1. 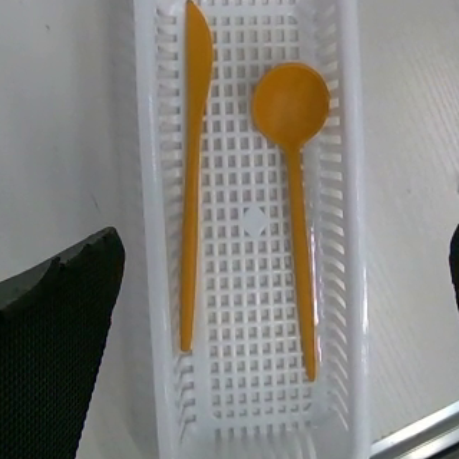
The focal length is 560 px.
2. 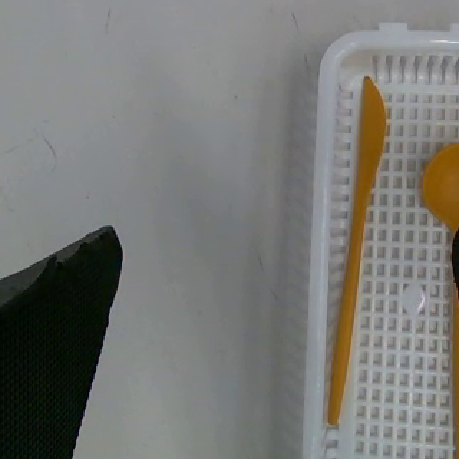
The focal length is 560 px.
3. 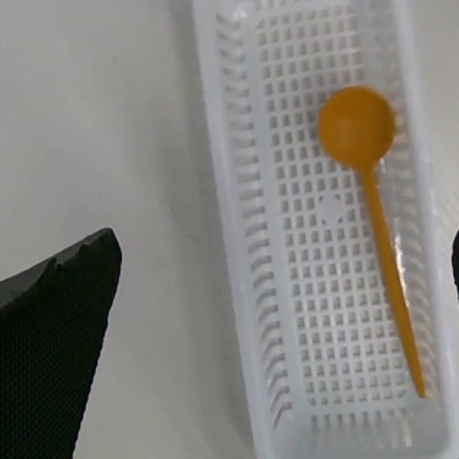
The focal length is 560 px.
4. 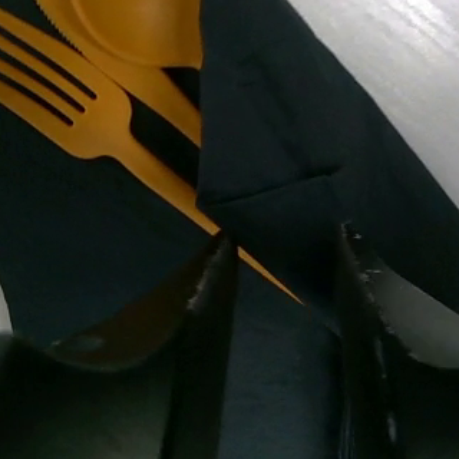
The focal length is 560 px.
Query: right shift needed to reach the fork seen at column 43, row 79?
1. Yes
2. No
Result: 2
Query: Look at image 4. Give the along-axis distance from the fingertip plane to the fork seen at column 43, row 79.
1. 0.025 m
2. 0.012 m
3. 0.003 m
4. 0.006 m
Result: 1
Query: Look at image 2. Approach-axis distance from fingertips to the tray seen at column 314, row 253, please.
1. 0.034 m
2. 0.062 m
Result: 2
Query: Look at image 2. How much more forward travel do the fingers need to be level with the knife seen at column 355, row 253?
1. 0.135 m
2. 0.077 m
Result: 2
